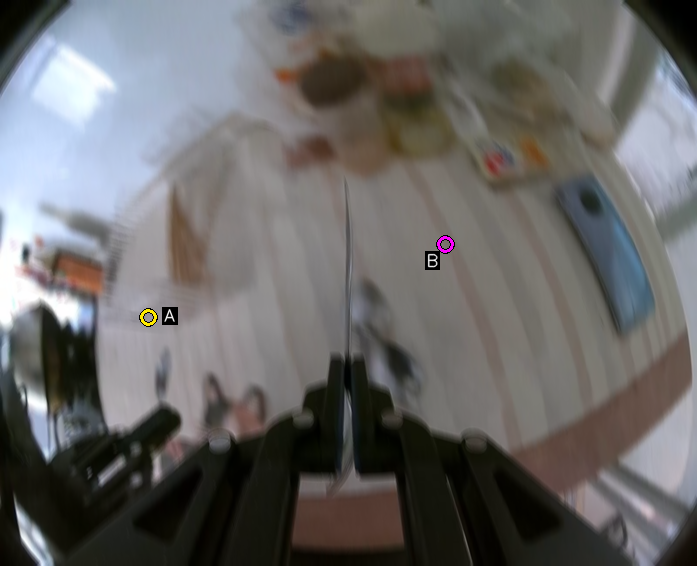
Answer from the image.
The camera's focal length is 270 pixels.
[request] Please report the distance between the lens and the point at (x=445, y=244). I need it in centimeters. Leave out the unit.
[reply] 22.8
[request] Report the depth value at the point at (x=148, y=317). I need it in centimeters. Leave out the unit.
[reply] 24.4
